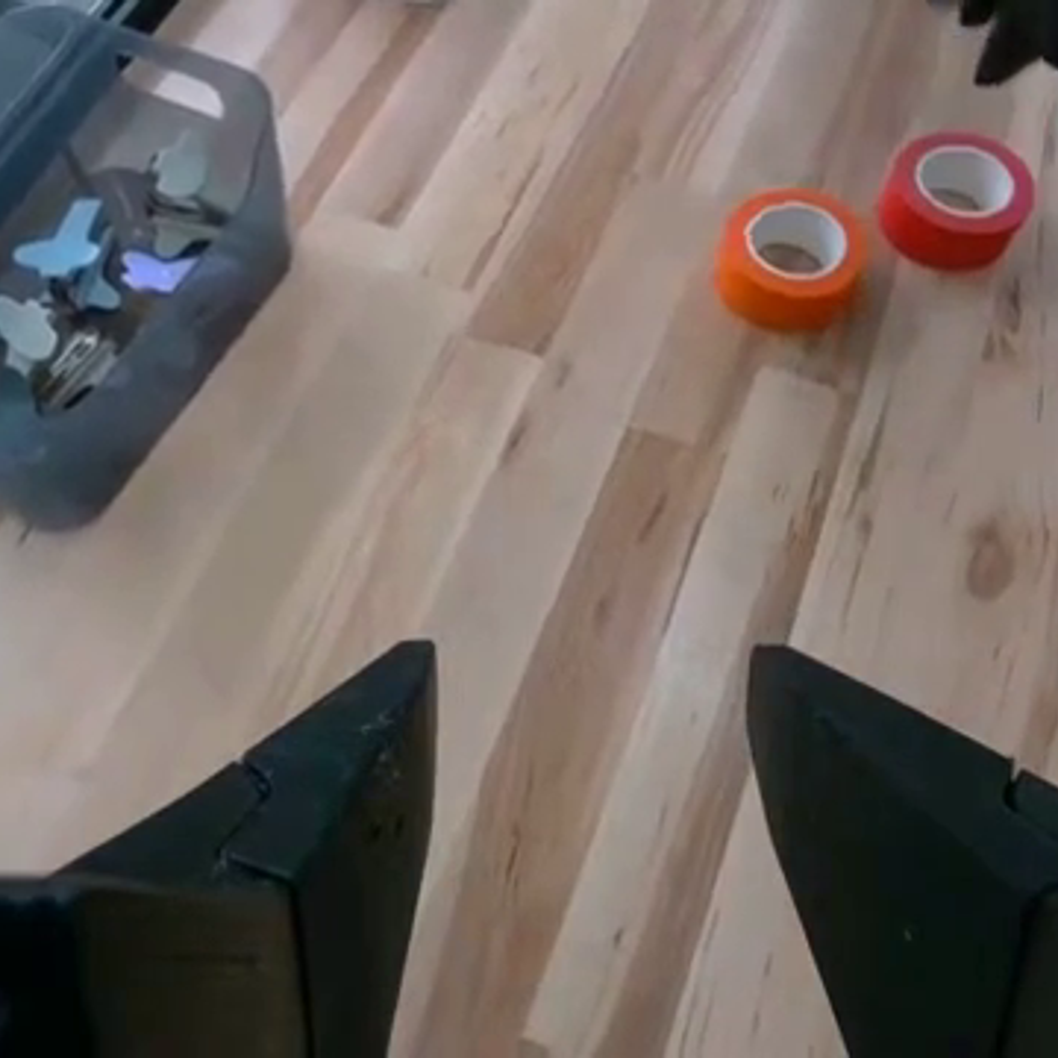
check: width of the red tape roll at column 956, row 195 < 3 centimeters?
nope

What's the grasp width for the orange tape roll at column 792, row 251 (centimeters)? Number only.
6.1

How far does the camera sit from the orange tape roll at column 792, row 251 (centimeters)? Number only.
42.6

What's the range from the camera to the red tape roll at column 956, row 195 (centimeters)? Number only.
43.6

